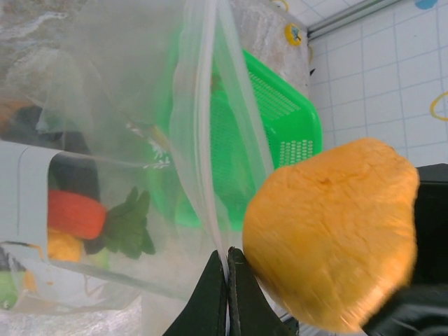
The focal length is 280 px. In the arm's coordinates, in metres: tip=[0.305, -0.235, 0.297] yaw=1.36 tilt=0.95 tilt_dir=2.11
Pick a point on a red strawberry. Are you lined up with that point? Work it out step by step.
Red strawberry: at (75, 213)
Going straight down, the gripper lands at: (227, 263)
Offset right in the picture ≈ 0.028 m (as if seen from straight overhead; perspective puts the point's pixel left of the landing spot)
Offset up in the picture ≈ 0.008 m
Picture right, in the arm's axes = (cos(yaw), sin(yaw)) = (cos(1.36), sin(1.36)) = (0.209, 0.978)
Picture up, in the arm's axes = (-sin(yaw), cos(yaw)) = (-0.978, 0.209)
Move = offset right × picture right + offset up × picture up = 0.028 × (0.209, 0.978) + 0.008 × (-0.978, 0.209) = (-0.002, 0.029) m
New position = tip + move = (0.305, -0.235) + (-0.002, 0.029) = (0.303, -0.206) m
Length of the move = √((-0.002)² + 0.029²) = 0.029 m
Lined up (within 0.02 m)? 0.029 ≥ 0.02, so no
